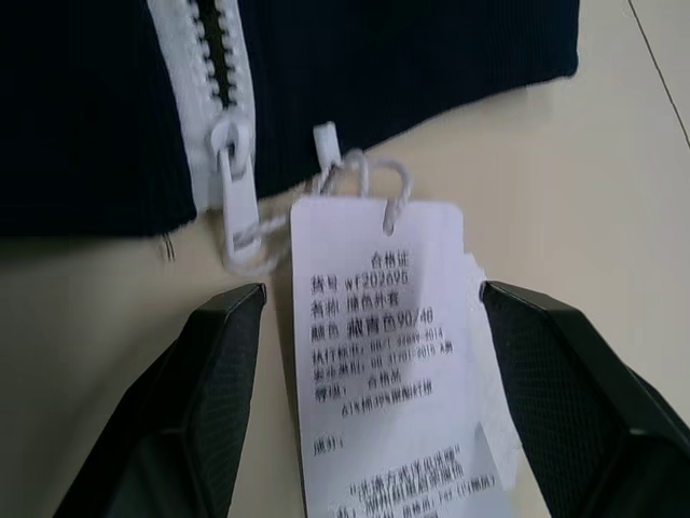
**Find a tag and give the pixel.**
(383,357)

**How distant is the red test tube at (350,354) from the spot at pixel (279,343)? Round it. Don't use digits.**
no red test tube in this image

